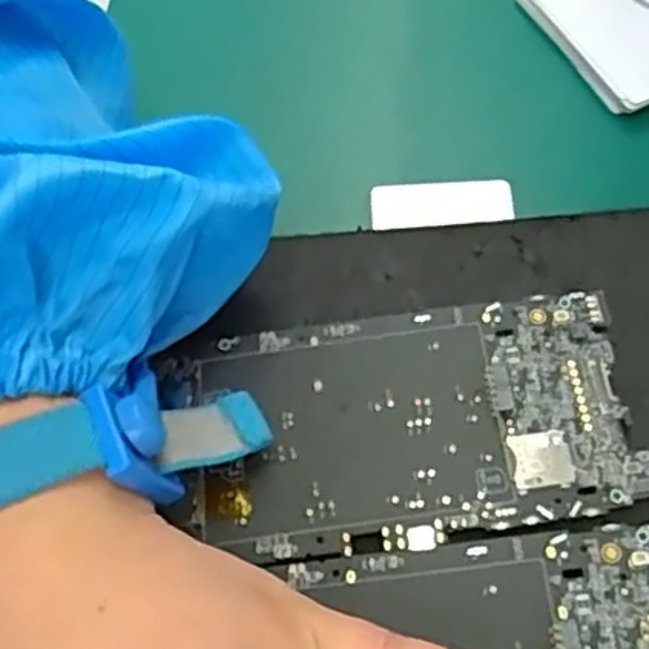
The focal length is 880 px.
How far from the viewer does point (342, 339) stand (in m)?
0.285

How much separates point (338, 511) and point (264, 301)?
8.0cm

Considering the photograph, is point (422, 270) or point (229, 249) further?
point (422, 270)

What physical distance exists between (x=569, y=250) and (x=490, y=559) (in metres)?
0.111

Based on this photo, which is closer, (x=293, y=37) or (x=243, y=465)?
(x=243, y=465)

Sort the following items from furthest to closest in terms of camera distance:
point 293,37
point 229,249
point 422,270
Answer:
point 293,37, point 422,270, point 229,249

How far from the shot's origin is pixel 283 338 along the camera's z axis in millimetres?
288

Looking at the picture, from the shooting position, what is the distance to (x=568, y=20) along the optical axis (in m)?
0.401

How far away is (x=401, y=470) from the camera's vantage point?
0.867ft

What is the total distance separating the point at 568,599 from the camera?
0.241 meters

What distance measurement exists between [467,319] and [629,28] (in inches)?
8.10

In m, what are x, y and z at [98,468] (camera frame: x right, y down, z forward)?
(-0.056, 0.035, 0.226)

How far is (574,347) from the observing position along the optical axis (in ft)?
0.899

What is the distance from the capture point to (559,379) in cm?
27.1

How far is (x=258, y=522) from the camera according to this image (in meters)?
0.262

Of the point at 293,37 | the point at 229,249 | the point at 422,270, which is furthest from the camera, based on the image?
the point at 293,37

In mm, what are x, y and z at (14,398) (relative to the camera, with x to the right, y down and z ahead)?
(-78, 18, 230)

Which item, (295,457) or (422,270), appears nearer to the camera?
(295,457)

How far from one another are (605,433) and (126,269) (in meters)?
0.147

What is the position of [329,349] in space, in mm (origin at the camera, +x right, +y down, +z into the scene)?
(2, 7, 284)

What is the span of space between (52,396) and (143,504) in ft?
0.121

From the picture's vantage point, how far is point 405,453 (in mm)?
267

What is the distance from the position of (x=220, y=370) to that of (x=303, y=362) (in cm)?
2.7
